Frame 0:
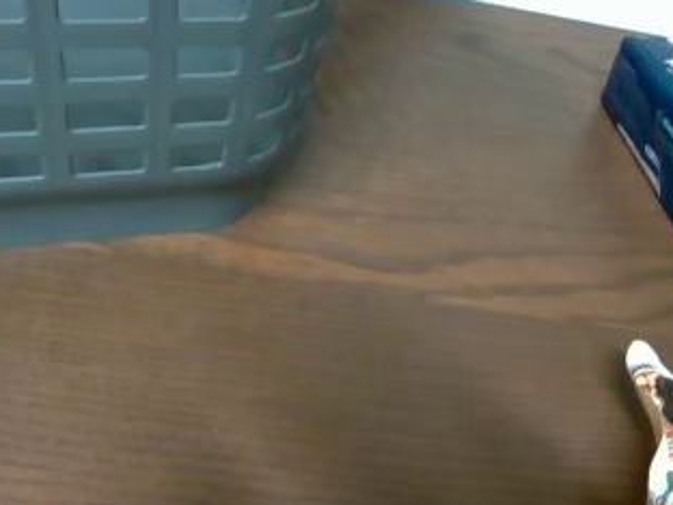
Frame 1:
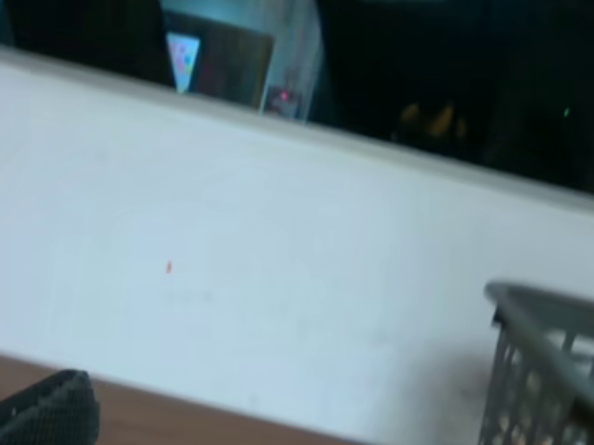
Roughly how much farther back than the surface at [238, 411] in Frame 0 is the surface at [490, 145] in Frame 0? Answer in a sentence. The range offset of the surface at [490, 145] in Frame 0 beyond the surface at [238, 411] in Frame 0 is 0.155 metres.
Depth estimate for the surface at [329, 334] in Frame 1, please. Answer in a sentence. The depth of the surface at [329, 334] in Frame 1 is 0.670 metres.
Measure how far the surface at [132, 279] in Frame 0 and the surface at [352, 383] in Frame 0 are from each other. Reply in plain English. Straight-line distance, the surface at [132, 279] in Frame 0 to the surface at [352, 383] in Frame 0: 0.099 metres.
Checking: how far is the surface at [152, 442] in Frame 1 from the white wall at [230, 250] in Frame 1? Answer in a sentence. Between the surface at [152, 442] in Frame 1 and the white wall at [230, 250] in Frame 1, the distance is 0.233 metres.
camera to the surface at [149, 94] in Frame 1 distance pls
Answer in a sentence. From the lens, the surface at [149, 94] in Frame 1 is about 0.651 metres away.
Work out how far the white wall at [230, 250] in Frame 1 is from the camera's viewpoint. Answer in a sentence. The white wall at [230, 250] in Frame 1 sits 0.666 metres from the camera.
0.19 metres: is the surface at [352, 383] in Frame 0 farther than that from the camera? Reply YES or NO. YES.
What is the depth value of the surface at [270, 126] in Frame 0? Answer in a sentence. The surface at [270, 126] in Frame 0 lies at roughly 0.283 metres from the camera.
